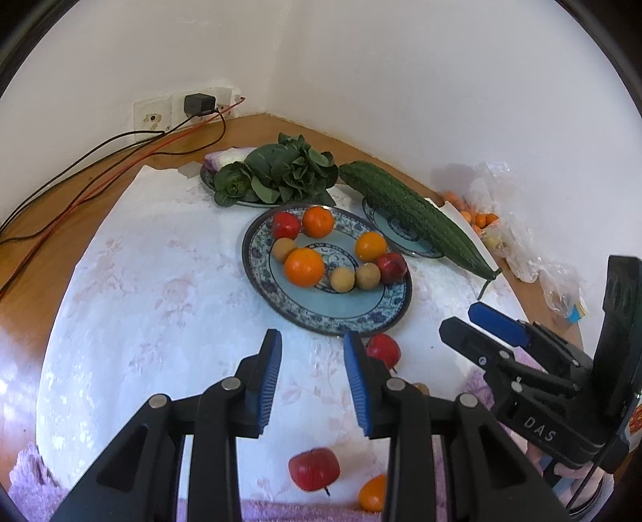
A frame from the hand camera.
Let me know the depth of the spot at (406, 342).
Roughly 0.217 meters from the viewpoint.

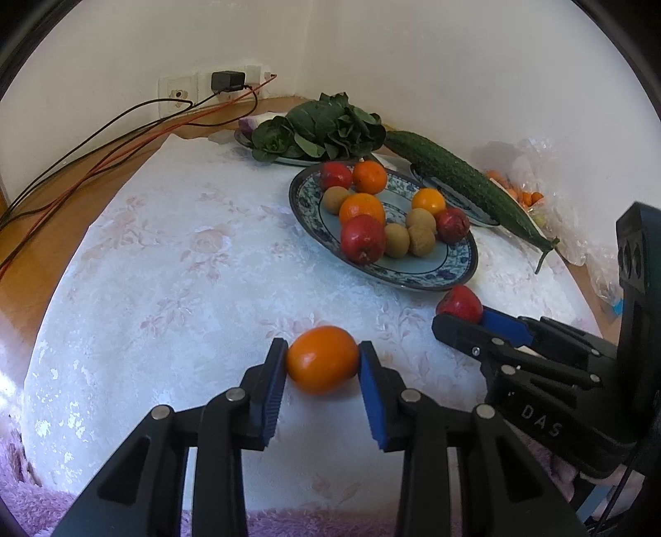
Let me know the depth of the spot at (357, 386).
Roughly 0.124 meters from the viewpoint.

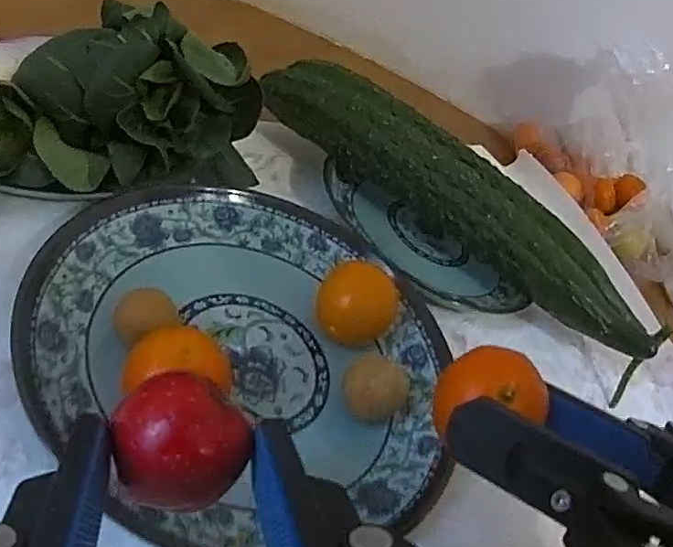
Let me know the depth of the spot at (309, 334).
Roughly 0.235 meters from the viewpoint.

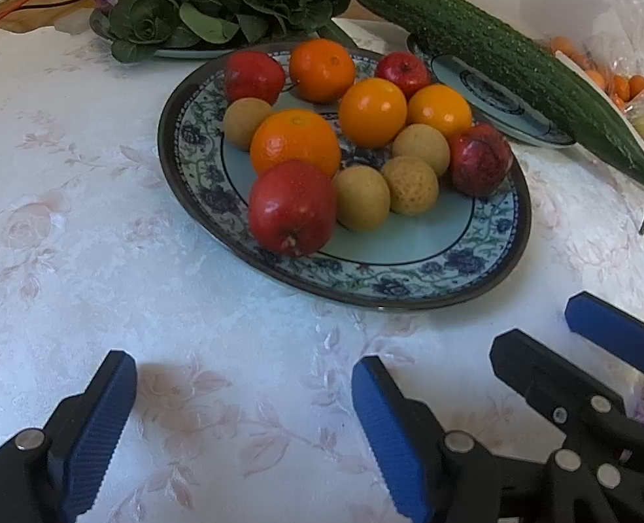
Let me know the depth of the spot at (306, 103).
Roughly 0.200 meters from the viewpoint.

